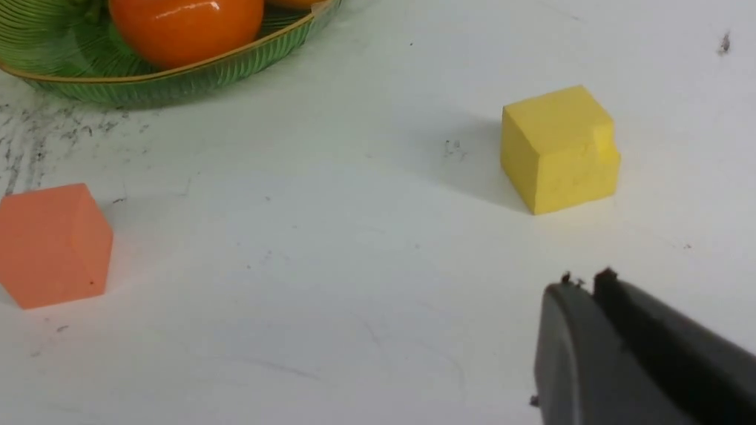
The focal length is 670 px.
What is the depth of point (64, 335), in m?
0.27
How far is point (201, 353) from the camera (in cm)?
25.5
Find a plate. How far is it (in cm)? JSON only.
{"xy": [56, 50], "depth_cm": 41.4}
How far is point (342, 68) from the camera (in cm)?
37.2
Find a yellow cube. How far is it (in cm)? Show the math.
Position in the image: (559, 147)
Edges: (501, 165), (614, 135)
Apparent size = sqrt((614 - 501)^2 + (165 - 135)^2) = 117 px
Real size: about 4.9 cm
Distance = focal length * real size / apparent size = 670 * 4.9 / 117 = 28.1 cm
